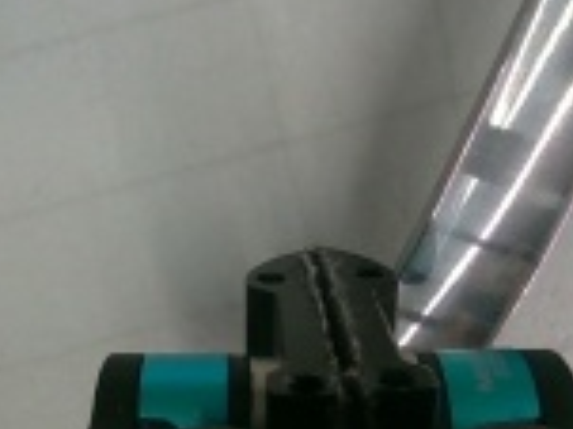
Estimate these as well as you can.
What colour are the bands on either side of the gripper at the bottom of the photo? The bands are teal.
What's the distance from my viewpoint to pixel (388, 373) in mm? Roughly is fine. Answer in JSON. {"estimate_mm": 72}
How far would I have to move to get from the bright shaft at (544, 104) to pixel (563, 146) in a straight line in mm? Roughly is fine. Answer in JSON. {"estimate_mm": 5}
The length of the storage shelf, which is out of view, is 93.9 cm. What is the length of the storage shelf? 93.9 cm
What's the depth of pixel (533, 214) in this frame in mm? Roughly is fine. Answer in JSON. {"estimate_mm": 97}
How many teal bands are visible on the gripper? Two teal bands.
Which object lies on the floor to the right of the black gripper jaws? A long, shiny, reflective object lies to the right of the gripper jaws.
